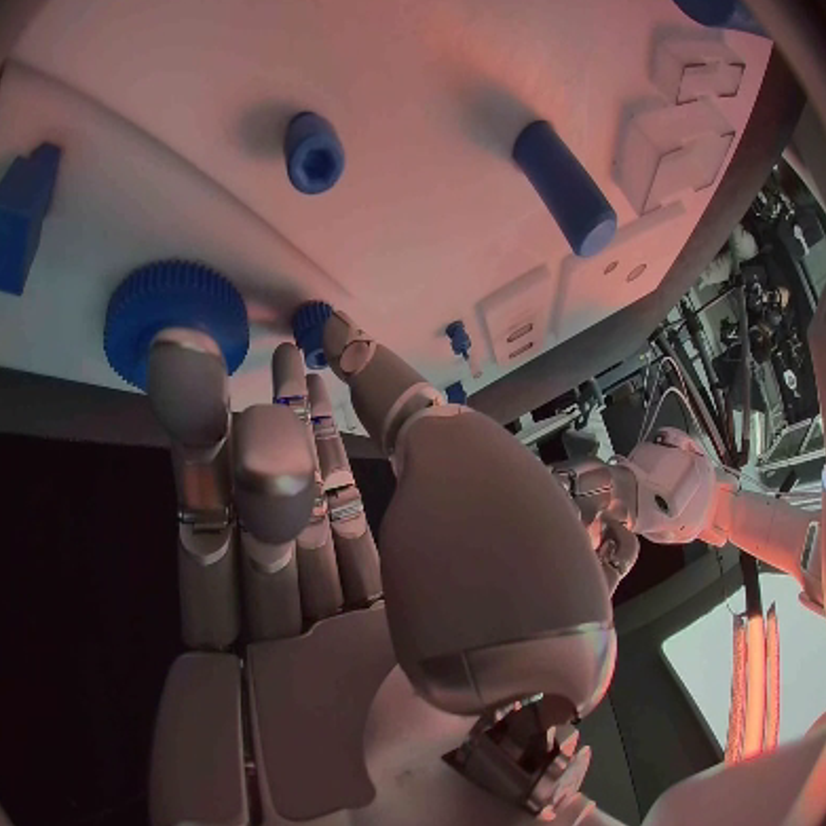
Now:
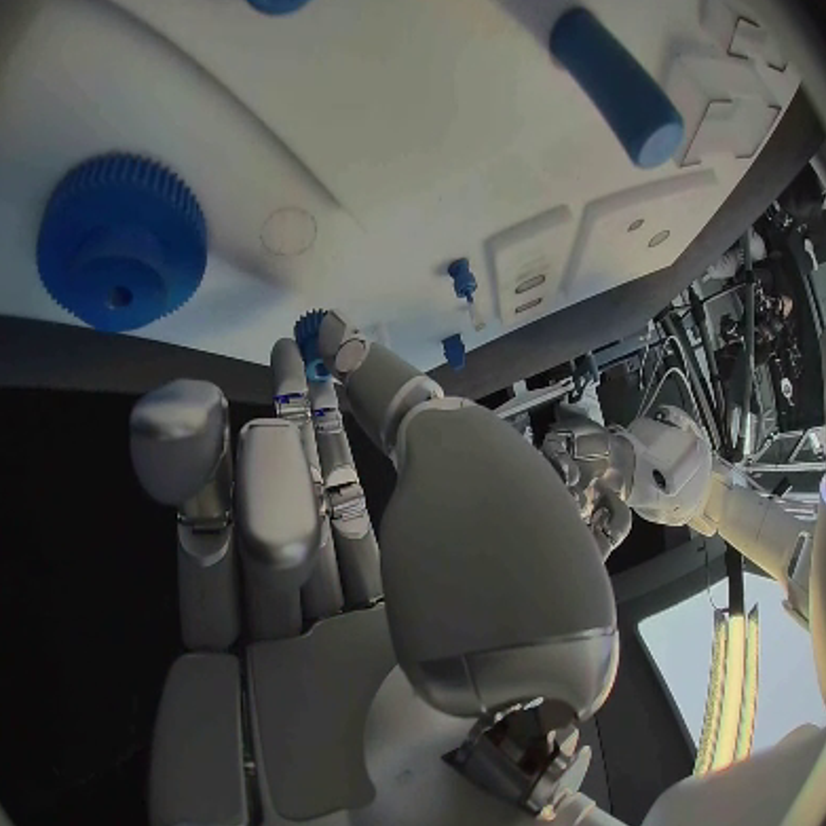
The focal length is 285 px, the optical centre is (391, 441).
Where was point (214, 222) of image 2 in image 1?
[252, 311]
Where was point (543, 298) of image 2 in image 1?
[534, 342]
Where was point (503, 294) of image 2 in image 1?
[497, 344]
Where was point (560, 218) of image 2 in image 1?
[541, 275]
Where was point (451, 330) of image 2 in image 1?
[452, 379]
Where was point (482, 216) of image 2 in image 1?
[472, 285]
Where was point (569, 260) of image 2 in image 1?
[554, 307]
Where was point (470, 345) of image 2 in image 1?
[470, 390]
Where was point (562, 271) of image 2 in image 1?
[549, 317]
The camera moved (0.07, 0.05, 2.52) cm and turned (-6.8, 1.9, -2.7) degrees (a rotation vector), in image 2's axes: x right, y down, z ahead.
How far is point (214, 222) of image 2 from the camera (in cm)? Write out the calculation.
Match in image 1: (252, 311)
Lens distortion: too large to triangulate
Depth ≈ 7.9 cm
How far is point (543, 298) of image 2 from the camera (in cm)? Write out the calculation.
Match in image 1: (534, 342)
Lens distortion: too large to triangulate
Depth ≈ 21.3 cm
